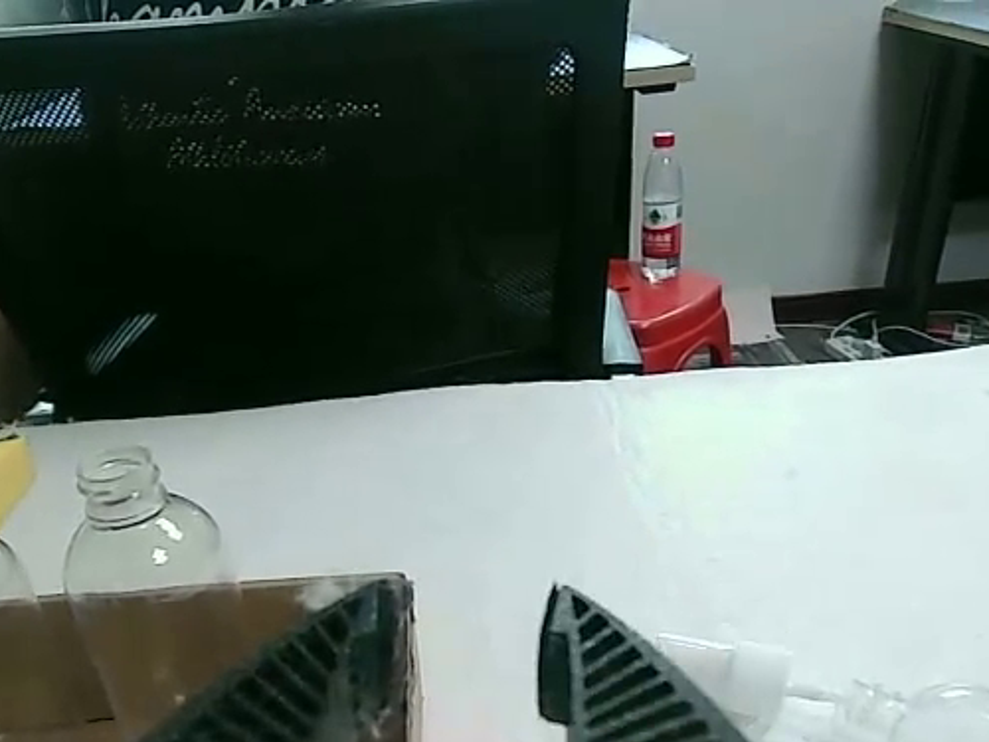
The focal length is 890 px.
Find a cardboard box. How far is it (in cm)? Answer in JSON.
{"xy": [4, 671], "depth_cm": 28.0}
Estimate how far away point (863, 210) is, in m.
2.25
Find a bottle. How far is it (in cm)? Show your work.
Position in the image: (149, 543)
Opposite edges: (74, 614), (220, 553)
Size in pixels = sqrt((220 - 74)^2 + (614 - 553)^2) = 158 px
Actual size: about 4.0 cm
Distance from the camera = focal length * actual size / size in pixels = 890 * 4.0 / 158 = 22.5 cm
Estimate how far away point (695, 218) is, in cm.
223.0
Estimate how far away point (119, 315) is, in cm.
68.3
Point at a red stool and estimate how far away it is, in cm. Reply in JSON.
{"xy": [677, 317], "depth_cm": 145.4}
